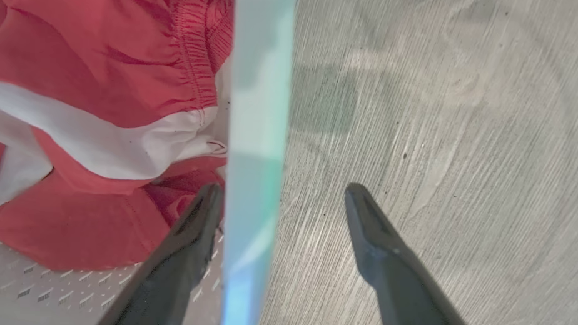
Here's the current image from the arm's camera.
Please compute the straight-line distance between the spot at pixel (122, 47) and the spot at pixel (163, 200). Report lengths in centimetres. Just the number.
8.9
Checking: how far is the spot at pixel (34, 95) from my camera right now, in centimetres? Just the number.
12.1
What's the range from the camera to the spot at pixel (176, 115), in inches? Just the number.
6.4
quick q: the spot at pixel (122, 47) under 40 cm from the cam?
yes
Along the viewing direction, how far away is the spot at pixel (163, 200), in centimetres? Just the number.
18.2
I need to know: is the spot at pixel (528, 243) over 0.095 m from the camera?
yes
